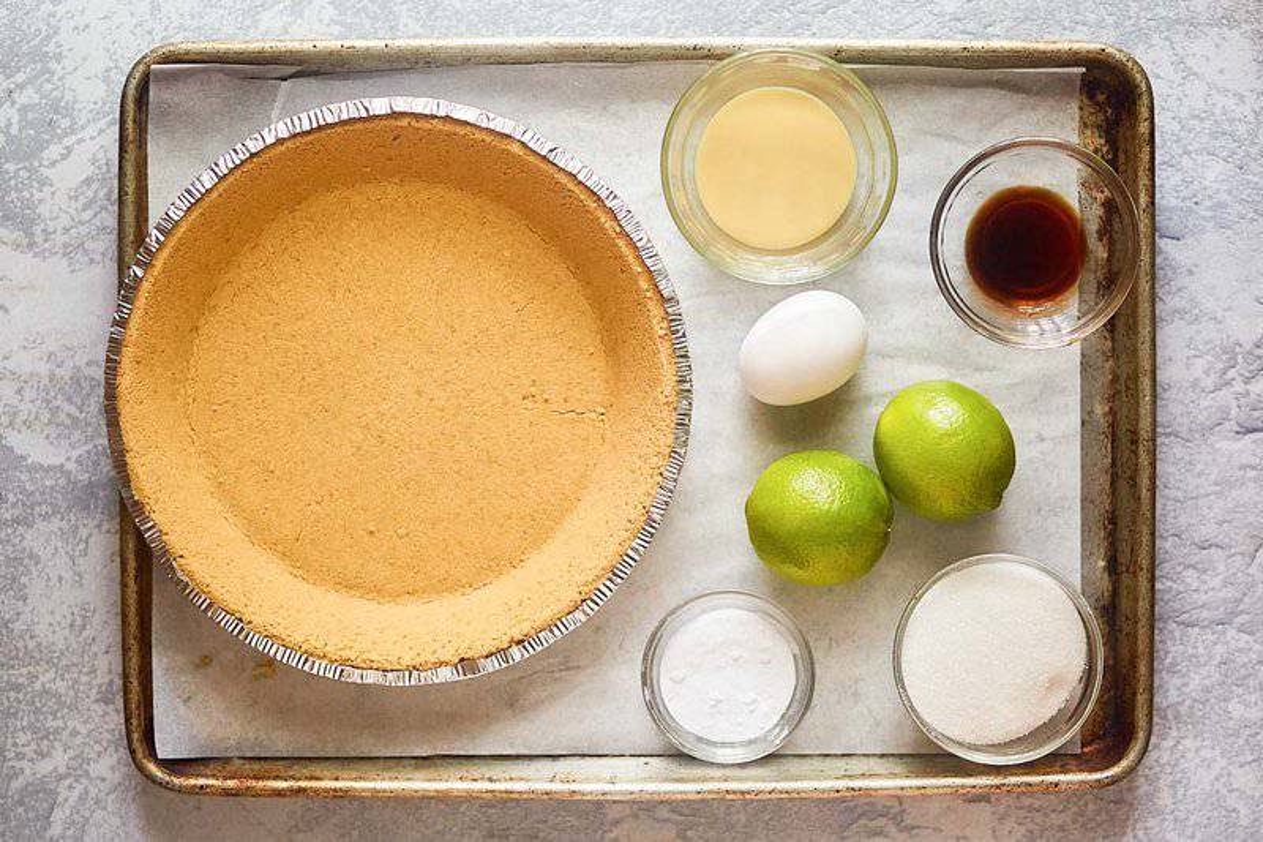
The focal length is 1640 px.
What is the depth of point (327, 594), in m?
0.713
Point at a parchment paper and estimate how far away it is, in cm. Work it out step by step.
Position in the image: (717, 455)
Edges: (155, 670), (1071, 133)
Span in pixels = sqrt((1071 - 155)^2 + (670 - 133)^2) = 1062 px
Physical span ≈ 46.6 cm
Depth = focal length * physical span / span in pixels = 1640 * 46.6 / 1062 = 72.0 cm
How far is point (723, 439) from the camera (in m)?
0.719
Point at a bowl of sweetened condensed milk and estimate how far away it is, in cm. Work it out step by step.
Position in the image: (779, 166)
Edges: (687, 90), (869, 240)
Span in pixels = sqrt((869 - 687)^2 + (240 - 90)^2) = 236 px
Physical span ≈ 10.1 cm
Depth = focal length * physical span / span in pixels = 1640 * 10.1 / 236 = 70.2 cm
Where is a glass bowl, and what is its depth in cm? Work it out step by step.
Position in the image: (845, 109)
Edges: (684, 93), (876, 229)
Span in pixels = sqrt((876 - 684)^2 + (229 - 93)^2) = 235 px
Physical span ≈ 10.1 cm
Depth = focal length * physical span / span in pixels = 1640 * 10.1 / 235 = 70.5 cm
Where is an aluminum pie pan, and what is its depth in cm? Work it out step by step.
Position in the image: (554, 158)
Edges: (294, 116), (512, 661)
Span in pixels = sqrt((512 - 294)^2 + (661 - 116)^2) = 587 px
Physical span ≈ 24.6 cm
Depth = focal length * physical span / span in pixels = 1640 * 24.6 / 587 = 68.7 cm
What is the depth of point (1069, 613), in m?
0.700
